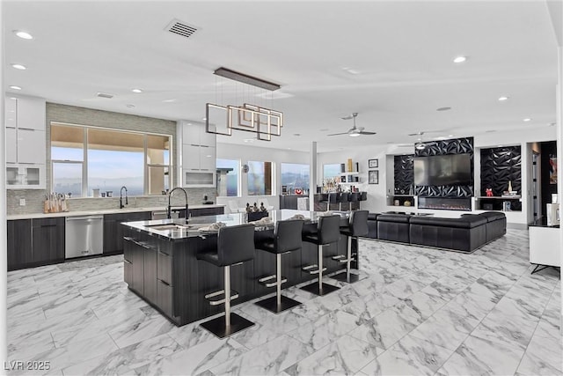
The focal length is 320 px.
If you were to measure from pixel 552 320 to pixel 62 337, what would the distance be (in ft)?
15.4

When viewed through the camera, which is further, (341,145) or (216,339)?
(341,145)

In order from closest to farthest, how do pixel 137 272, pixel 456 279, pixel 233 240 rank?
pixel 233 240, pixel 137 272, pixel 456 279

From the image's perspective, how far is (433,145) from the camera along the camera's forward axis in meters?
11.4

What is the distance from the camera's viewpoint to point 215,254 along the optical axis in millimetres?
3166

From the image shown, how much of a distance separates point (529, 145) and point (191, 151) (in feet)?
31.0

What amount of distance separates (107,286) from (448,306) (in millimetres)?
4290

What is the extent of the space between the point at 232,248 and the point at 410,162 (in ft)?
37.9

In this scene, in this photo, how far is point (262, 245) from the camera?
374 centimetres

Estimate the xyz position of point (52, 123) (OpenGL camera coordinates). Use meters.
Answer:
(-4.28, 1.20, -6.04)

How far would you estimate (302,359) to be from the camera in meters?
2.54

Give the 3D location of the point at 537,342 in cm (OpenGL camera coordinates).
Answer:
(221, -134, -279)

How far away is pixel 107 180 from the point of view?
22.4ft

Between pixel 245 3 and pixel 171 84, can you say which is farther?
pixel 171 84

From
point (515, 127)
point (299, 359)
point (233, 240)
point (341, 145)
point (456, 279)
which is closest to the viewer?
point (299, 359)

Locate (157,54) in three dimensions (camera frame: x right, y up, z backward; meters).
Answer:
(-1.41, 1.53, -3.69)

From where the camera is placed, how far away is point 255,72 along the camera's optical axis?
171 inches

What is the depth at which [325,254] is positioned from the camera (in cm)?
478

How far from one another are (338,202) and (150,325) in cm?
1020

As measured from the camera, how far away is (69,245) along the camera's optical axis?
18.8 feet

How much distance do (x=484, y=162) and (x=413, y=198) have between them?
3022 mm

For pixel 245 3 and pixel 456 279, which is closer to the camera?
pixel 245 3

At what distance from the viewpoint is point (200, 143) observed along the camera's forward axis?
773 cm
